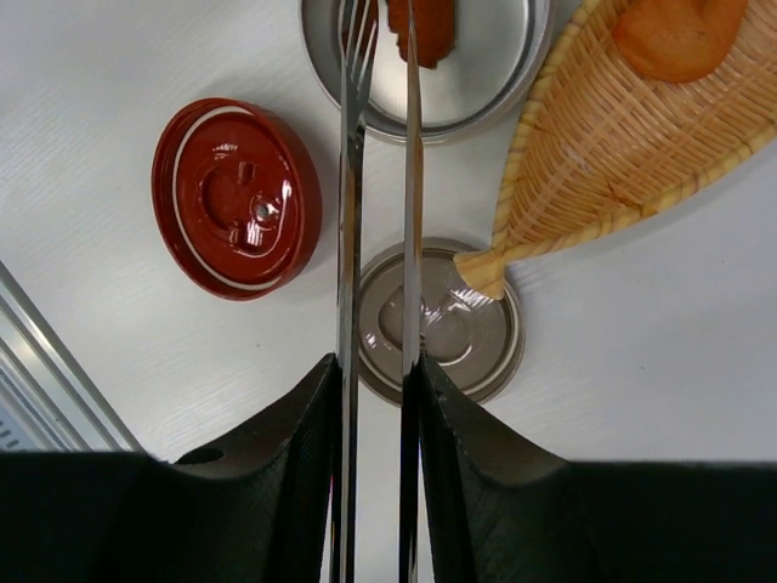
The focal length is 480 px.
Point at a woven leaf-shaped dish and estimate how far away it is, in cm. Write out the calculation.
Pixel: (611, 146)
Edge pixels: (563, 33), (657, 211)
Size in pixels = sqrt((657 - 563)^2 + (211 - 33)^2) = 201 px
Physical size: about 9.6 cm
Depth = focal length * physical size / size in pixels = 480 * 9.6 / 201 = 22.9 cm
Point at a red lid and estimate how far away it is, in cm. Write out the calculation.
Pixel: (236, 191)
Edge pixels: (236, 101), (236, 298)
Size in pixels = 298 - 101 = 197 px
Physical size: about 11.5 cm
Depth = focal length * physical size / size in pixels = 480 * 11.5 / 197 = 28.0 cm
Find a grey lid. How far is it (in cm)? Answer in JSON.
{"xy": [474, 333], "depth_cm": 30.2}
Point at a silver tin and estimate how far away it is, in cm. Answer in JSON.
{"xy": [487, 75], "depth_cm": 24.9}
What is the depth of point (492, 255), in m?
0.238
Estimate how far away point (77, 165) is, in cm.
32.2
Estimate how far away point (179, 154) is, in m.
0.295
